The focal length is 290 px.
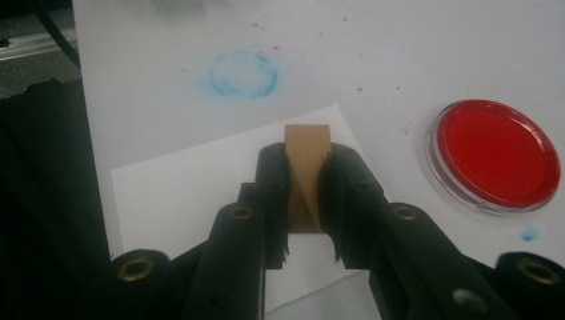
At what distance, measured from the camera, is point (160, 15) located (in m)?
0.228

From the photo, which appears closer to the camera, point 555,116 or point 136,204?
point 136,204

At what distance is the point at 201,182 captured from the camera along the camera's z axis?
0.562ft

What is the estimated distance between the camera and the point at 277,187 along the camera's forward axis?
3.21 inches

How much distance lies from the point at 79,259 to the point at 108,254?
0.65 inches

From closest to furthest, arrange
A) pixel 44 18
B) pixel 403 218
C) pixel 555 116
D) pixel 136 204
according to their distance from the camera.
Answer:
1. pixel 403 218
2. pixel 136 204
3. pixel 555 116
4. pixel 44 18

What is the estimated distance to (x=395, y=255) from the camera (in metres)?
0.062

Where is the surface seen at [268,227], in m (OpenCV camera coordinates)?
(-0.004, 0.018, 0.077)

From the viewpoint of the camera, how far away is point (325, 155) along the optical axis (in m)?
0.102

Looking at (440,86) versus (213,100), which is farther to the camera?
(440,86)

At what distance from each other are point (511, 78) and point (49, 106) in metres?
0.368

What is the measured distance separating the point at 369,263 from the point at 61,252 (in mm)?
168

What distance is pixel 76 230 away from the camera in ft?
0.533

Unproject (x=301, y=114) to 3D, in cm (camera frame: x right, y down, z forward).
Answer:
(1.4, -3.1, 19.8)

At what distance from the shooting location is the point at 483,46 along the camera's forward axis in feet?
0.803

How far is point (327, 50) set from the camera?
0.227 metres

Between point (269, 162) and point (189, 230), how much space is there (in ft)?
0.288
